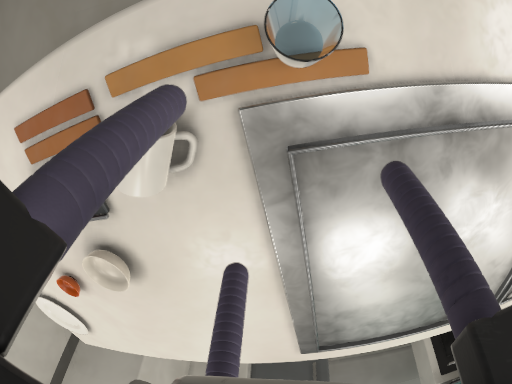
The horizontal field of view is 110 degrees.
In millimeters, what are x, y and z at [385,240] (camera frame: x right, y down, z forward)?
(232, 87, 435)

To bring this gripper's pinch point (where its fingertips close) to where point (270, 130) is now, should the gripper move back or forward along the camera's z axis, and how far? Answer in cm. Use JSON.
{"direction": "forward", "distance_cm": 19.8}

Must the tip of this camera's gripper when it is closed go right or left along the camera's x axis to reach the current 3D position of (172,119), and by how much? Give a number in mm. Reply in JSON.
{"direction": "left", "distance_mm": 39}

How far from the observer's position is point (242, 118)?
332mm

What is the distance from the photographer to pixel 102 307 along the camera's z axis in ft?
2.256

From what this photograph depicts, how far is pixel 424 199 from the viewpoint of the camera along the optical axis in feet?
0.302

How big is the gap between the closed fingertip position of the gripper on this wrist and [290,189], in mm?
250

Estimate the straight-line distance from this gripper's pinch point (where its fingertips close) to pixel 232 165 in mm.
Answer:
250

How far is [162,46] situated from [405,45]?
31.2 centimetres

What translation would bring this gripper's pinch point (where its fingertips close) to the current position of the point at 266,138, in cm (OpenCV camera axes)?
(0.7, -6.8, 20.4)

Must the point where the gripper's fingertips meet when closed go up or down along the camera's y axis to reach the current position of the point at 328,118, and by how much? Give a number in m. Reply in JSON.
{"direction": "up", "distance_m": 0.092}

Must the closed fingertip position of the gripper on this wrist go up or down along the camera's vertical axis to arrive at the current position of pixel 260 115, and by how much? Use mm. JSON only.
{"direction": "up", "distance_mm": 95}

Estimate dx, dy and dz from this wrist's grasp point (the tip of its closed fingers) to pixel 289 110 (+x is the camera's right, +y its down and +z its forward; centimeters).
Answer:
(3.5, -10.0, 18.1)

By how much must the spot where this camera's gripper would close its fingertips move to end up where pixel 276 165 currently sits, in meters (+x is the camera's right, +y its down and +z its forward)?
(0.021, -0.035, 0.226)

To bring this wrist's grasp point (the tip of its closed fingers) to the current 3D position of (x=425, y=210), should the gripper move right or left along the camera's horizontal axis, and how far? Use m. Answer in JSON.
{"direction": "right", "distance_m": 0.058}

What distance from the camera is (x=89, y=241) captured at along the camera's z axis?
51.0 centimetres

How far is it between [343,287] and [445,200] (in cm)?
27.1

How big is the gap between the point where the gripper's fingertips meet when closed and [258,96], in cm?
22.0

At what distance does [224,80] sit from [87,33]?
0.219 m

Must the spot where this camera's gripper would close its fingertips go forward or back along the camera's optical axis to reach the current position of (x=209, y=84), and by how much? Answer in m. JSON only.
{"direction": "forward", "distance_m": 0.170}
